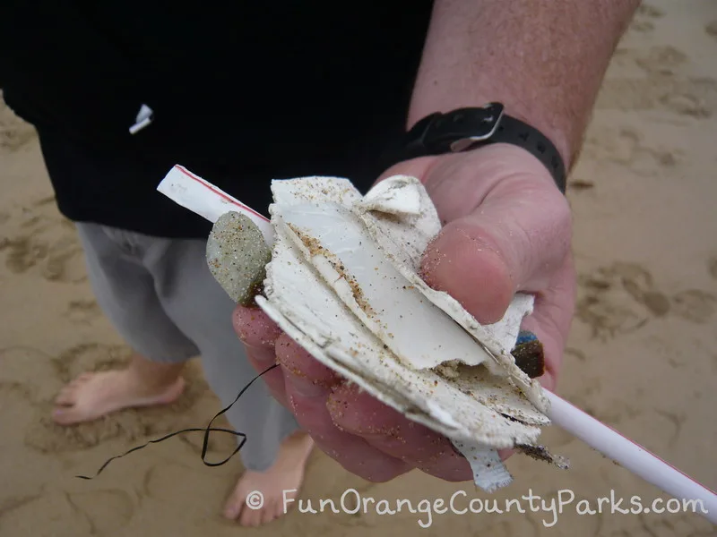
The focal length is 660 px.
- How far should the jaws open to grab the black wristwatch at (479, 135)? Report lengths in centimeters. Just the number.
= 1.9
- how long the watch buckle at (481, 136) is? Report lengths in centimeters. Just the number.
= 2.8
- Which of the watch buckle at (481, 136) and the white styrofoam fragment at (377, 287) is at the greater distance from the camera?
= watch buckle
